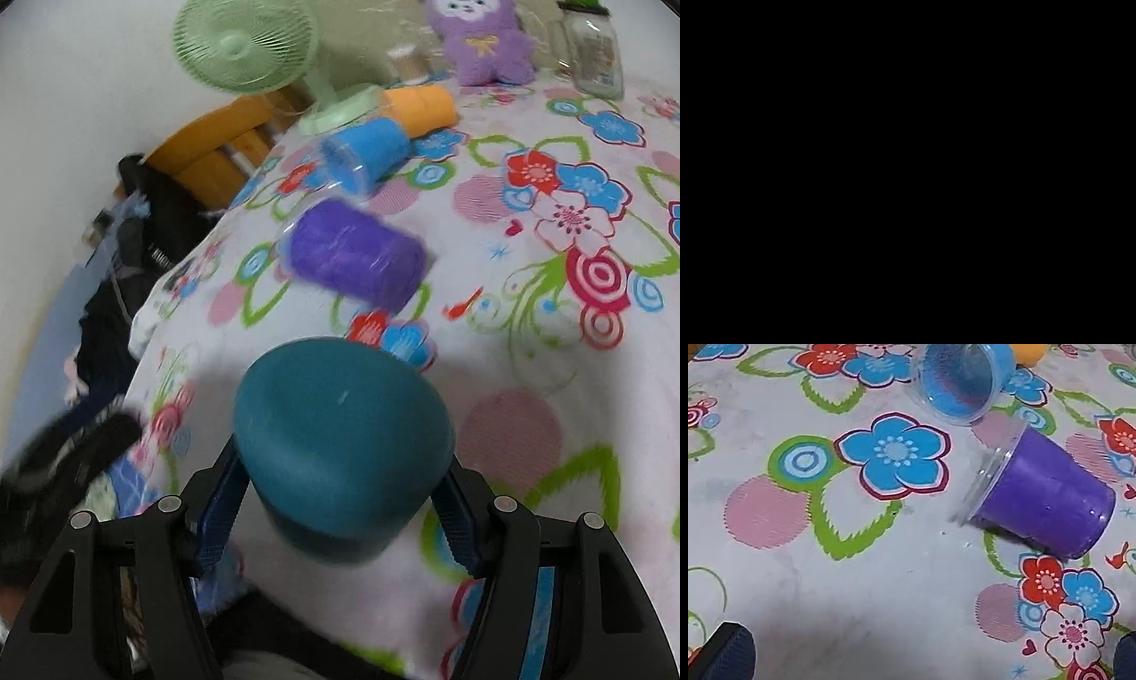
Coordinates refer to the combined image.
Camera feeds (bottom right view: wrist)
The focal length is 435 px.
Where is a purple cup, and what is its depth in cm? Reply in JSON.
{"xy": [1041, 498], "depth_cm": 24.0}
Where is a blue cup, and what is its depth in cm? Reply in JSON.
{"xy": [963, 367], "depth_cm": 35.8}
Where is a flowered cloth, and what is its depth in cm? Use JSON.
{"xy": [787, 547], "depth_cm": 24.5}
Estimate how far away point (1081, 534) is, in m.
0.246
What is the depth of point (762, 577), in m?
0.228
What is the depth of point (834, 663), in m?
0.203
